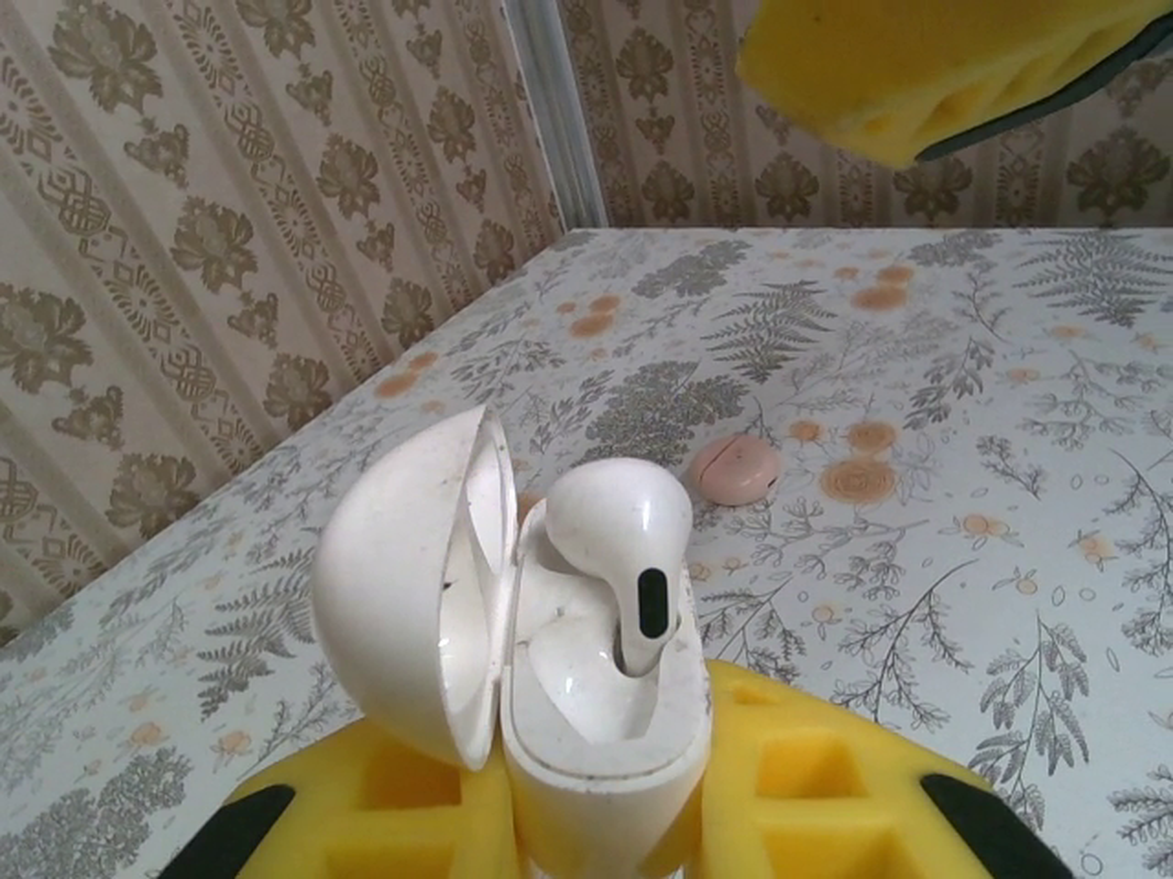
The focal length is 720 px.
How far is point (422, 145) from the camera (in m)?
0.69
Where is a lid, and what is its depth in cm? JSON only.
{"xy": [413, 563], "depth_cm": 6.1}
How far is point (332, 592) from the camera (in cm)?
6.3
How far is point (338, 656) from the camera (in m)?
0.06
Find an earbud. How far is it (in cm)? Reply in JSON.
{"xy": [616, 511], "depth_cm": 7.4}
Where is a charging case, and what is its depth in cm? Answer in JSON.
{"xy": [459, 627], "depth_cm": 6.5}
